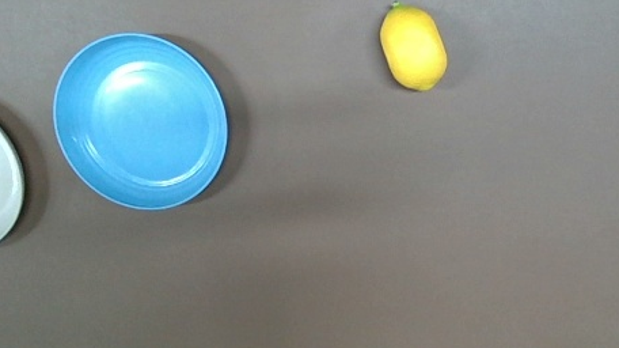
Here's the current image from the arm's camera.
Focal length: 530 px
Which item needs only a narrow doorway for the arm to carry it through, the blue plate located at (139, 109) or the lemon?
the lemon
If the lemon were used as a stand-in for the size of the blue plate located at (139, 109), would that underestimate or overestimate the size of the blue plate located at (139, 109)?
underestimate
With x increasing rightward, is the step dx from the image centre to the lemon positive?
yes
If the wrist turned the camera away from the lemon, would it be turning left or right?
left
